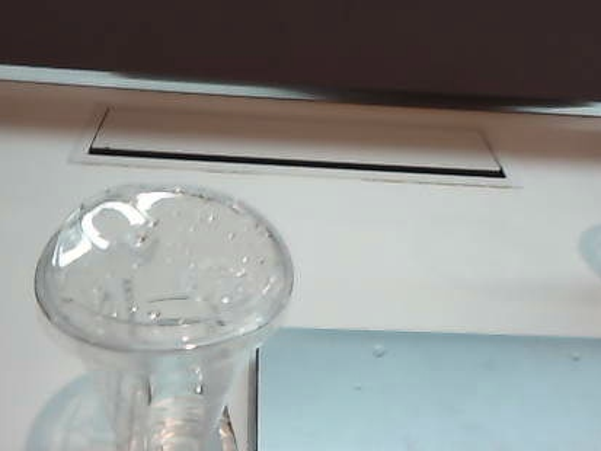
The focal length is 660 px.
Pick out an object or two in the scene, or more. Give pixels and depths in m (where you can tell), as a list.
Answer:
- tall clear plastic coffee cup (163, 319)
- closed silver laptop (486, 450): 0.338 m

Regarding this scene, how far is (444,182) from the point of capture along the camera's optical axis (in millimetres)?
593

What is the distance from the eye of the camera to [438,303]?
1.501 feet

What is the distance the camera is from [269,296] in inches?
9.06

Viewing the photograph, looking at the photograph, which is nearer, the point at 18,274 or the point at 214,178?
the point at 18,274

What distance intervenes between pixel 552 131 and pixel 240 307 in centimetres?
56.5

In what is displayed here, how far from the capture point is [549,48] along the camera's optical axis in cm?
67.8

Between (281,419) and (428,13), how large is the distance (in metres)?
0.456

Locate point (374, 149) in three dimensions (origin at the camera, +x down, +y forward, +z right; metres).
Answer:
(-0.073, 0.633, 0.071)

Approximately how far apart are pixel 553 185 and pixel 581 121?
0.160 meters

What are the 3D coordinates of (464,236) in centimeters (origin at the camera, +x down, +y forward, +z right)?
(0.9, 52.8, 13.0)

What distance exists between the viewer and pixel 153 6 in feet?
2.086

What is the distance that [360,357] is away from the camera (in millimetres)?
382

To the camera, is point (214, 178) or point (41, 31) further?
point (41, 31)

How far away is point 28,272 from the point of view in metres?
0.445

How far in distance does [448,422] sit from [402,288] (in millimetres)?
132

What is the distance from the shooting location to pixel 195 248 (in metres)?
0.240

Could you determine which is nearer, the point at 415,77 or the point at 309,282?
the point at 309,282
